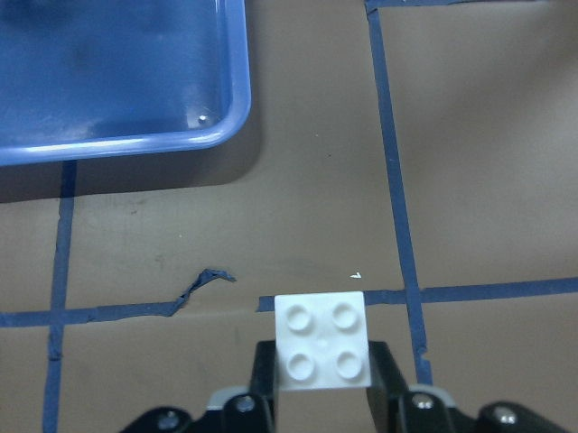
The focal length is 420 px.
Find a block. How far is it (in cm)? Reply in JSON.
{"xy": [320, 327], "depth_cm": 14.4}
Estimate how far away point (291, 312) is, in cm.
14.6
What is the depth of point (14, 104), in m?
0.322
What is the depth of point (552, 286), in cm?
28.0
